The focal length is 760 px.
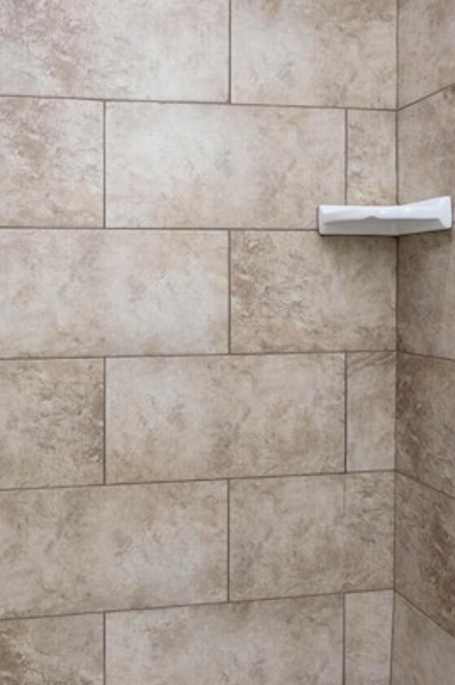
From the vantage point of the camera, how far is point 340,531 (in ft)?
5.88

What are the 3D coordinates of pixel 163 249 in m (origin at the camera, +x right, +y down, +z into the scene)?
(-0.14, -0.20, 1.63)

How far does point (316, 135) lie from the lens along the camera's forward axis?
5.68 ft

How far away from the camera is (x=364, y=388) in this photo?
5.89 ft

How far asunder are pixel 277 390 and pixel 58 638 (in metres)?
0.72

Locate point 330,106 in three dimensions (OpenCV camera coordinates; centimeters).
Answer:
(22, -53, 174)

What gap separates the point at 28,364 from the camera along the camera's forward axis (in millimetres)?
1555

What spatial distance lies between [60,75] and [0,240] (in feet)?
1.21

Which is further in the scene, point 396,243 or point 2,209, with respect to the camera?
point 396,243

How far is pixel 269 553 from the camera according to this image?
68.6 inches

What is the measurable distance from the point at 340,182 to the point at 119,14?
61 centimetres

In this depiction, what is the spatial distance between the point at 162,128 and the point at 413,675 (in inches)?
52.3

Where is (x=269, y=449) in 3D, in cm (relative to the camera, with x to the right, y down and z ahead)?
(9, 24, 173)

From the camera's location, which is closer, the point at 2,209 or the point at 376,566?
the point at 2,209

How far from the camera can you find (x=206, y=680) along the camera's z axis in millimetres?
1718

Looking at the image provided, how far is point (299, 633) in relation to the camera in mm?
1779

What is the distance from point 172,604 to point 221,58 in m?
1.20

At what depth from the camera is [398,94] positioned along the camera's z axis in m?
1.79

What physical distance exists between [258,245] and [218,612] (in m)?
0.83

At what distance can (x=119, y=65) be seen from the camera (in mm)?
1588
